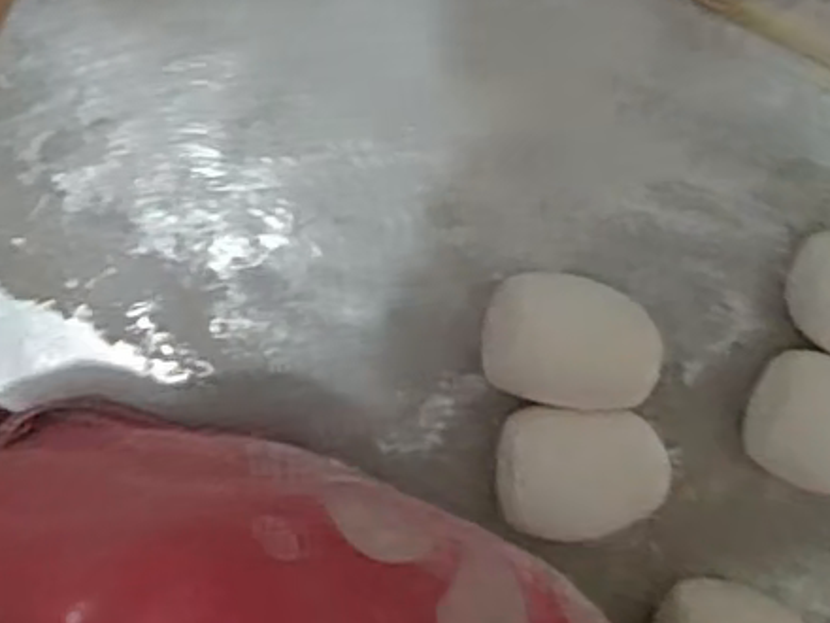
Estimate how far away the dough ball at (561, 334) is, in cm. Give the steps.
Edge pixels: (479, 343), (664, 343)
Physical size ≈ 7.7 cm
Size in the image = 664 − 479 = 185 px
Focal length ≈ 1120 px
Depth = focal length × physical size / size in the image = 1120 × 7.7 / 185 = 46.6 cm
